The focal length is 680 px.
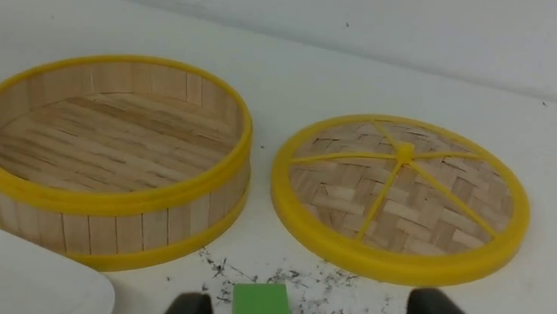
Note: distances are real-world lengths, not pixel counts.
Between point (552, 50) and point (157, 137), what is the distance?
0.437 meters

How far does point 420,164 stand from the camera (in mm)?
580

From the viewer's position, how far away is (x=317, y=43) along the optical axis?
84.5 centimetres

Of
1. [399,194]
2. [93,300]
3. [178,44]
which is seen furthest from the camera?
[178,44]

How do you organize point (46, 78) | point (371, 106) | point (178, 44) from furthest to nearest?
1. point (178, 44)
2. point (371, 106)
3. point (46, 78)

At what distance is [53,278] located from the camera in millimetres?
471

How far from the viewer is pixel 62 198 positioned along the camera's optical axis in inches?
18.37

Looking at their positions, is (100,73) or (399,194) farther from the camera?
(100,73)

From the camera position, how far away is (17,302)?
0.461 meters

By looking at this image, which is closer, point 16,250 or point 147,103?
point 16,250

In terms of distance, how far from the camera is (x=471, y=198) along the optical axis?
0.562m

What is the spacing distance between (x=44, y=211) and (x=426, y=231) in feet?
0.931

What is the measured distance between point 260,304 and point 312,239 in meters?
0.102

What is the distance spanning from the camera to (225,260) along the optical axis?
1.708ft

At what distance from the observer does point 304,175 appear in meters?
0.582

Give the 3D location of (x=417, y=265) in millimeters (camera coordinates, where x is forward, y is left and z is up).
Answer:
(506, -104, -80)

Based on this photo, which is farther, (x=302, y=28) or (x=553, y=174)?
(x=302, y=28)

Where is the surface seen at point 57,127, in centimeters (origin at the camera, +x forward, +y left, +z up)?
(60.3, 19.4, 2.6)

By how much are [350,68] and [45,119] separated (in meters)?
0.355

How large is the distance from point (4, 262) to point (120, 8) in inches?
19.07

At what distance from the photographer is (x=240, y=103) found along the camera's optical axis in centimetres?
58.5

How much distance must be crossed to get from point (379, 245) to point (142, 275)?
178 mm

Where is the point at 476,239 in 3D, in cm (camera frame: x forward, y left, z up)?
(53.2, -15.4, -6.4)
